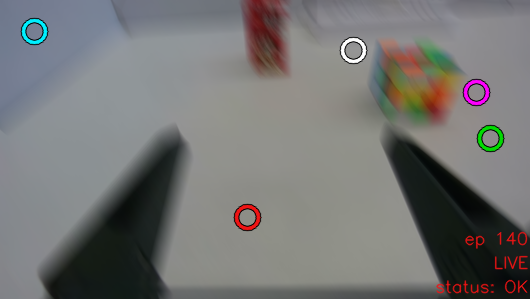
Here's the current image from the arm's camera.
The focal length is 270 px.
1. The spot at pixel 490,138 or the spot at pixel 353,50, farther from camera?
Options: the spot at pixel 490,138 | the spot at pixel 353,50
the spot at pixel 353,50
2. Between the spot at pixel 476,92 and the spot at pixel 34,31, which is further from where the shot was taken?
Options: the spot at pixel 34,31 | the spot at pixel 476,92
the spot at pixel 34,31
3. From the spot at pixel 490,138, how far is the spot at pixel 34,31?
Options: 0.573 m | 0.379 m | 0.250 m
0.573 m
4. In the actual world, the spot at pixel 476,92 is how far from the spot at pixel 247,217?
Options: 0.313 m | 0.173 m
0.313 m
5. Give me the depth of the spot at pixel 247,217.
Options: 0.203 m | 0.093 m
0.203 m
